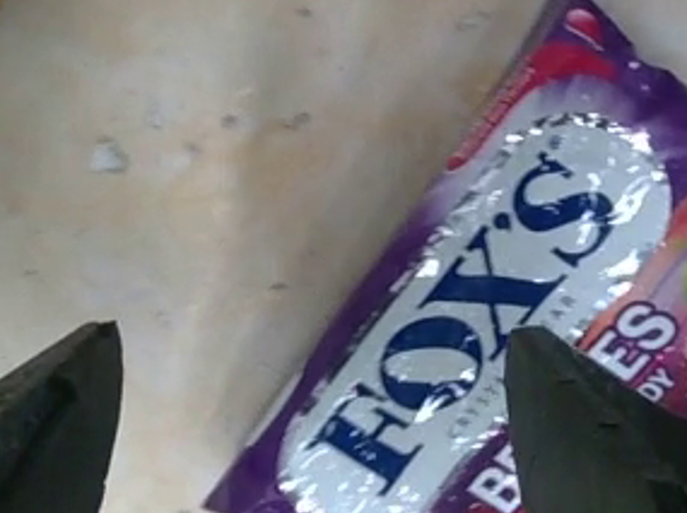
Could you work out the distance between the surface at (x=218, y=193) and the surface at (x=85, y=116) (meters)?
About 0.034 meters.
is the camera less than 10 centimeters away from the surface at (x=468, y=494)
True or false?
false
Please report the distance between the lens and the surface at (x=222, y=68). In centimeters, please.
I'd estimate 20.1 centimeters.
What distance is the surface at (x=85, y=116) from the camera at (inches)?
Estimated at 8.1 inches.
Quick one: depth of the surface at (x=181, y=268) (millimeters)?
Depth: 215 millimeters.
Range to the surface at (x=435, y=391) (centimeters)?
Somewhere near 18.8 centimeters.
